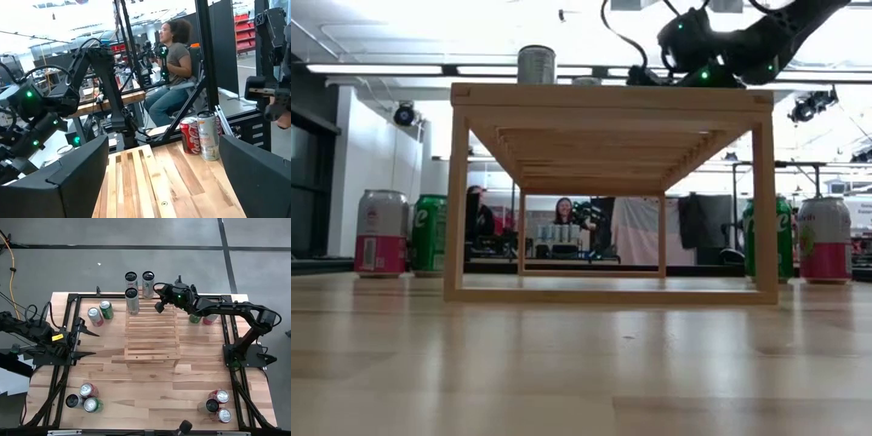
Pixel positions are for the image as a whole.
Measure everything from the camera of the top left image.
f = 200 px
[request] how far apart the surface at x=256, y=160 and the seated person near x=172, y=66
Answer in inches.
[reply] Just about 74.5in.
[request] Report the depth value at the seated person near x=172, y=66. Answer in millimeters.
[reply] I'd estimate 1906mm.
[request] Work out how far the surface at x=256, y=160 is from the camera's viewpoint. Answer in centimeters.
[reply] The camera is 7.5cm from the surface at x=256, y=160.
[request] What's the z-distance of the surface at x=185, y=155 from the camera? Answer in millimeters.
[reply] Close to 706mm.
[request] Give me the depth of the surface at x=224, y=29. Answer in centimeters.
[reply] It's roughly 328.9cm from the lens.
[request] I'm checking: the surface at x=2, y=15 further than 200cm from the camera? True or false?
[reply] True
